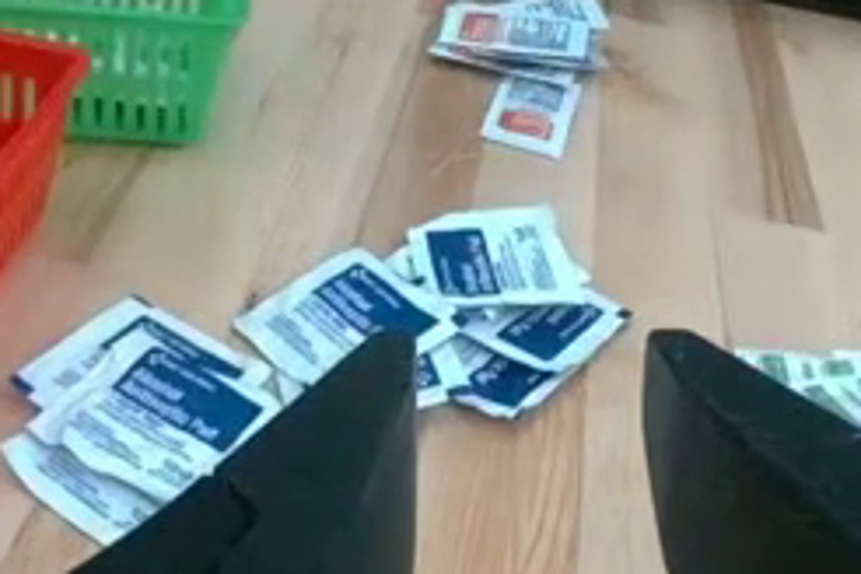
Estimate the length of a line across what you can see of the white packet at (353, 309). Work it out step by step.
Real size ~ 5.3 cm
Opposite edges: (250, 339), (418, 291)
Apparent size = sqrt((418 - 250)**2 + (339 - 291)**2) = 175 px
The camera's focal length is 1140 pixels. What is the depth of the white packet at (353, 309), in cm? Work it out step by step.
Depth = focal length * real size / apparent size = 1140 * 5.3 / 175 = 34.5 cm
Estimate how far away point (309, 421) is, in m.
0.08
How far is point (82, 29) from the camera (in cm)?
37.5
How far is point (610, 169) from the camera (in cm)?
44.0
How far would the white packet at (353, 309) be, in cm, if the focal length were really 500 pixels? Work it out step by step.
Depth = focal length * real size / apparent size = 500 * 5.3 / 175 = 15.1 cm
